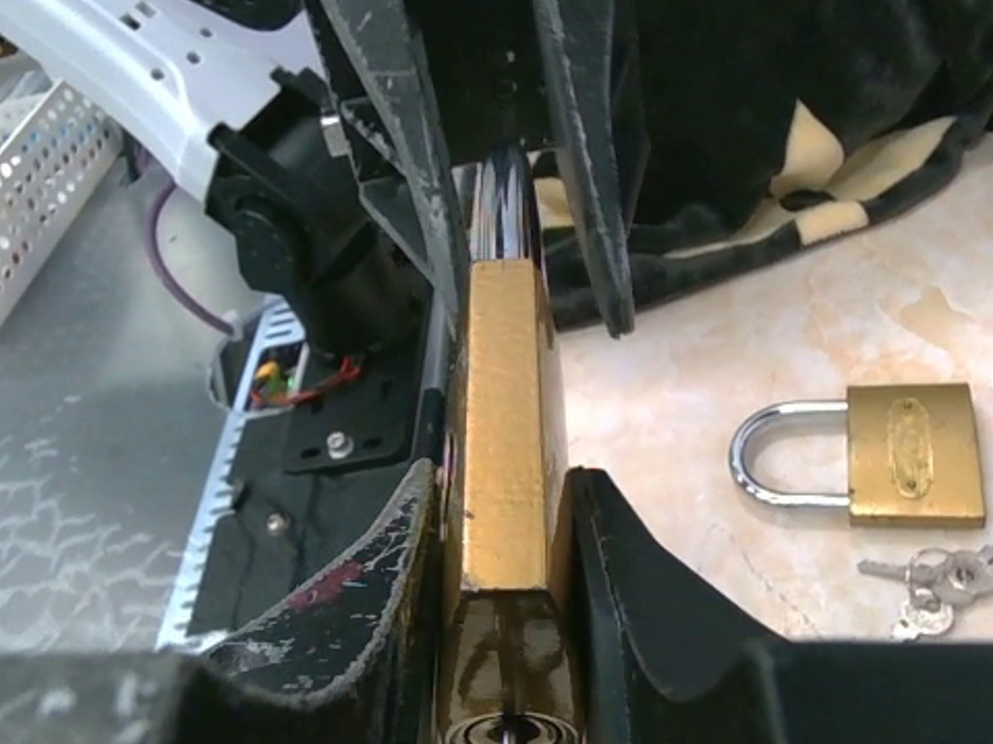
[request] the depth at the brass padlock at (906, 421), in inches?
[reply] Roughly 14.6 inches from the viewpoint.
